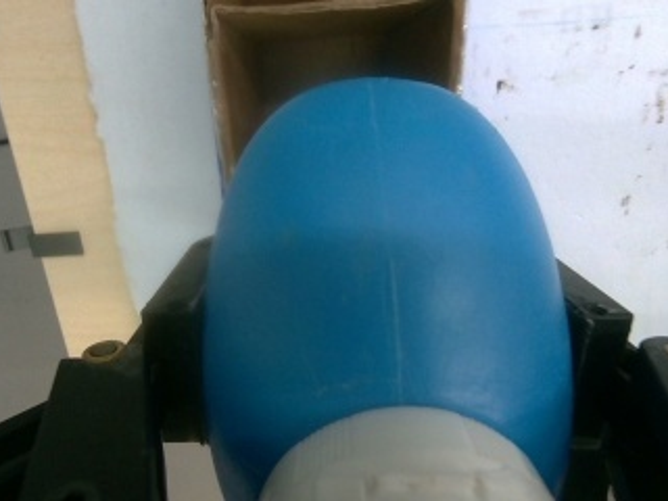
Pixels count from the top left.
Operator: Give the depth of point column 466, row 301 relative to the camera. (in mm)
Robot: 67 millimeters from the camera.
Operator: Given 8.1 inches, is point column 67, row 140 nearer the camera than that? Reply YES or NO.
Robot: NO
